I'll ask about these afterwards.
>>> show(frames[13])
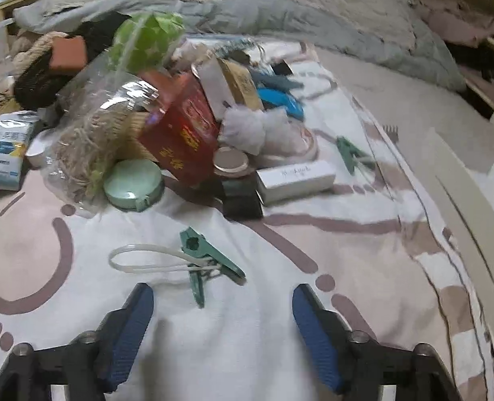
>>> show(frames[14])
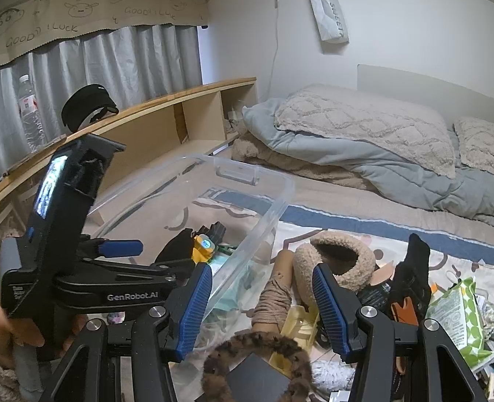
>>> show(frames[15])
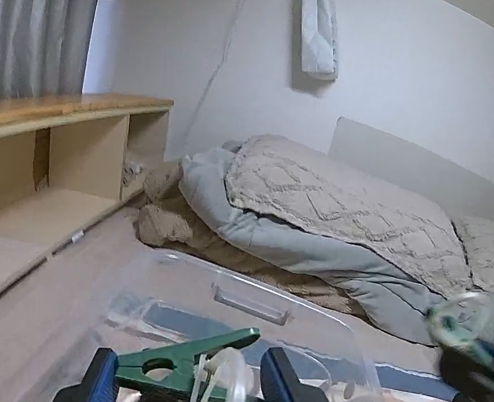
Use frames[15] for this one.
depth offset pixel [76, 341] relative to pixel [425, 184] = -731 millimeters.
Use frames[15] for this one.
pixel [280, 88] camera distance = 1142 millimeters.
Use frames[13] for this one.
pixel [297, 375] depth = 104 millimeters.
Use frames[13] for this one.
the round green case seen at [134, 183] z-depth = 180 millimeters.
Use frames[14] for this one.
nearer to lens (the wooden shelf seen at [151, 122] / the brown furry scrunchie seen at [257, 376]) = The brown furry scrunchie.
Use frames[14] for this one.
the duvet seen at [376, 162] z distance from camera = 630 millimeters.
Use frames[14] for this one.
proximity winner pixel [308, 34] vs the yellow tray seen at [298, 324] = The yellow tray seen at [298, 324].
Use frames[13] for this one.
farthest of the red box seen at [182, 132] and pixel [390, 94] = Pixel [390, 94].
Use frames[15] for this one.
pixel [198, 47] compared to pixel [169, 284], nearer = Pixel [169, 284].
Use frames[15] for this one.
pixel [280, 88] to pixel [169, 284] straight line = 931 millimeters.
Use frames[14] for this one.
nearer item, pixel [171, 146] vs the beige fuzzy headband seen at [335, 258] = The beige fuzzy headband seen at [335, 258].
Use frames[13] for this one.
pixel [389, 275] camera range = 151 millimeters.
